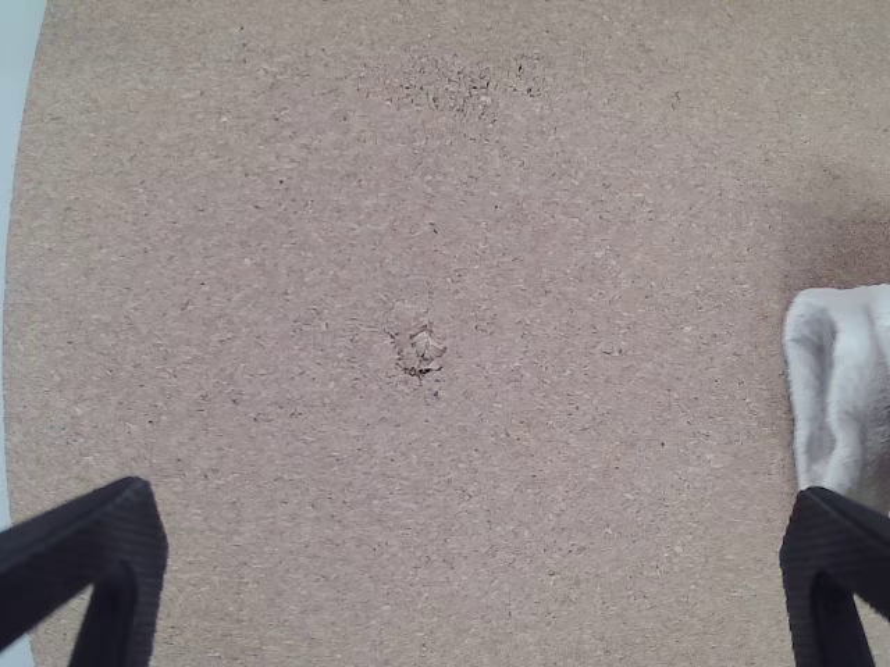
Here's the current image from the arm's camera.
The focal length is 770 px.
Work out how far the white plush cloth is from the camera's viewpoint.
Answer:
around 22.1 cm
